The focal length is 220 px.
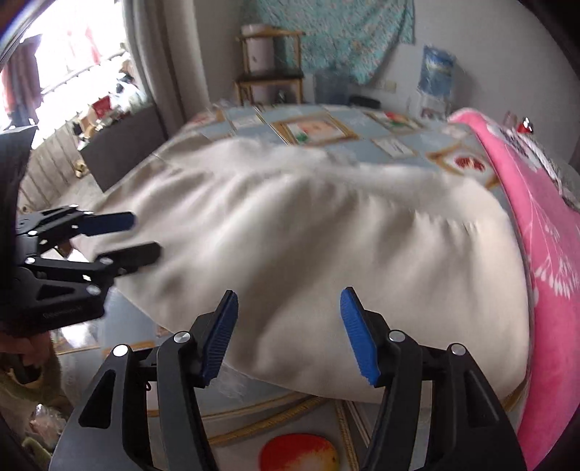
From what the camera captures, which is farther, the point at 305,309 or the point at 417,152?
the point at 417,152

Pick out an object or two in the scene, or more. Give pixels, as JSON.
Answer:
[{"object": "pink blanket", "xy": [550, 254]}]

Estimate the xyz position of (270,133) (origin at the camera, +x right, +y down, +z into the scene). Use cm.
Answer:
(-3.1, -19.3, 37.2)

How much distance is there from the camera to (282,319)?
13.1 centimetres

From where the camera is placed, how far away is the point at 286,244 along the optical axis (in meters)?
0.159

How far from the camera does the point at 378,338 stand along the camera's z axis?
0.243 feet

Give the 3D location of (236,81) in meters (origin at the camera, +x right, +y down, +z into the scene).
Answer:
(-0.294, -0.914, 1.027)

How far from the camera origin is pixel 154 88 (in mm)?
1012

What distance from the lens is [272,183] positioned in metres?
0.198

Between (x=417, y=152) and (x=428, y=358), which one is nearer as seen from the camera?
(x=428, y=358)

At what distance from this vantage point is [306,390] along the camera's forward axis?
0.116 m

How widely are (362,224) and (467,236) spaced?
0.423ft

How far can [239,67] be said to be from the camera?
4.533 feet

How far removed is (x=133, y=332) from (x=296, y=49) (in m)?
1.640

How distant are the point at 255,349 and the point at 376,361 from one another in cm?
8.1

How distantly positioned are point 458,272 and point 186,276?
9.04 inches

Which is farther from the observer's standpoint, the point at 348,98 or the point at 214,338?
the point at 348,98

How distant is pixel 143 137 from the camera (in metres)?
1.096
